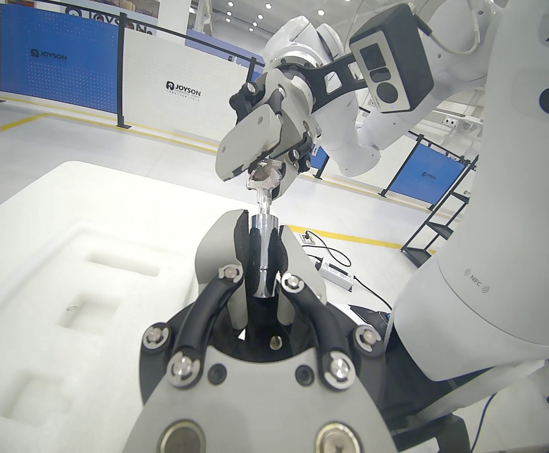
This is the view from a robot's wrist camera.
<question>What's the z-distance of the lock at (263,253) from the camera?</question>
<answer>Approx. 0.4 feet</answer>
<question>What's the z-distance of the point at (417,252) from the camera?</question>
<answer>Approx. 6.9 feet</answer>
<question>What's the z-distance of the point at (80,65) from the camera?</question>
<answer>Approx. 6.9 feet</answer>
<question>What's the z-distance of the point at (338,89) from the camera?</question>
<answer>Approx. 0.7 feet</answer>
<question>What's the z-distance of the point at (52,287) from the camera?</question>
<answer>Approx. 0.8 feet</answer>
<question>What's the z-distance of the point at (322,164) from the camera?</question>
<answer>Approx. 10.6 feet</answer>
